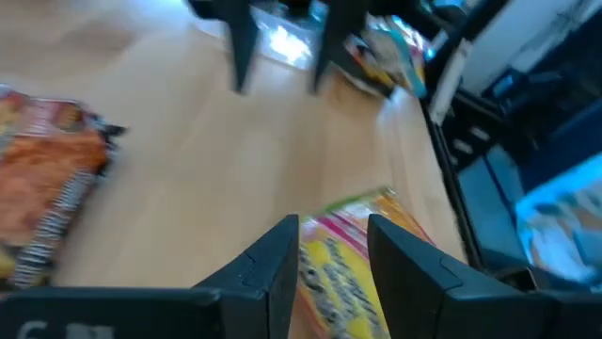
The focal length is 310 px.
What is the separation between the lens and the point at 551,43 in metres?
2.70

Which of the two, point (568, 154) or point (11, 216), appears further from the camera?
point (568, 154)

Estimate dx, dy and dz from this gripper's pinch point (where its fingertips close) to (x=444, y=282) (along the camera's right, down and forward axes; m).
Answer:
(0.018, 0.003, -0.049)

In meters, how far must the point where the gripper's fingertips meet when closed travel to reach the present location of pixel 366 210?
0.13

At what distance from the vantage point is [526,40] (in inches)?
108.52

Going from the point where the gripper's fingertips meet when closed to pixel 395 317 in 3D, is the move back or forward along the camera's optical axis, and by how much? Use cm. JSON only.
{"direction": "back", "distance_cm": 2.9}

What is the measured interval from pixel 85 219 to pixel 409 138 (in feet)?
1.36

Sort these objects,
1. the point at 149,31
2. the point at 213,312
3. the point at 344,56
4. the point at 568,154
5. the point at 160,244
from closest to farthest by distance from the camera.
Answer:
the point at 213,312 < the point at 160,244 < the point at 149,31 < the point at 344,56 < the point at 568,154

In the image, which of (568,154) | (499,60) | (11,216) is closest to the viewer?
(11,216)

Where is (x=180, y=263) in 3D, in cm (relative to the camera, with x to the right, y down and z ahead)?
(-8.6, 6.3, 21.1)

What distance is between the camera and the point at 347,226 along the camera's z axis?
0.727 feet

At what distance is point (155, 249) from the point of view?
20.9 cm

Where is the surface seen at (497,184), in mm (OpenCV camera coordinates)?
(1671, 98, 2612)

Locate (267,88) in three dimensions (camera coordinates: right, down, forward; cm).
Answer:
(-4.6, -10.7, 38.5)

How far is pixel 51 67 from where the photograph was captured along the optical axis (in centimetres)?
26.1

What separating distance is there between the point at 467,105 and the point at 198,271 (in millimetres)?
617

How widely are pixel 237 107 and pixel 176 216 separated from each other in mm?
151

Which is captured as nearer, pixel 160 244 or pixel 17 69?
pixel 160 244

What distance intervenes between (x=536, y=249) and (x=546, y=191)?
0.47m

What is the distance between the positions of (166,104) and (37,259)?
178mm

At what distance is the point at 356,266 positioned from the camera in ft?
0.66

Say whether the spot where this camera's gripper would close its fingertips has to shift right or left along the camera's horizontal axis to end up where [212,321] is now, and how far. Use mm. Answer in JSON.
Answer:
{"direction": "left", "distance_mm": 21}

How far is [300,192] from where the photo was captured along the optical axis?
301mm

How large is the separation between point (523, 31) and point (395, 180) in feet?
10.66

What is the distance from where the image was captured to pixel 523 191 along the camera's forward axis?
240.6 centimetres

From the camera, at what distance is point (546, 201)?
2.11 m

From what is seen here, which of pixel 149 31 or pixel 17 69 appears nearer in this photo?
pixel 17 69
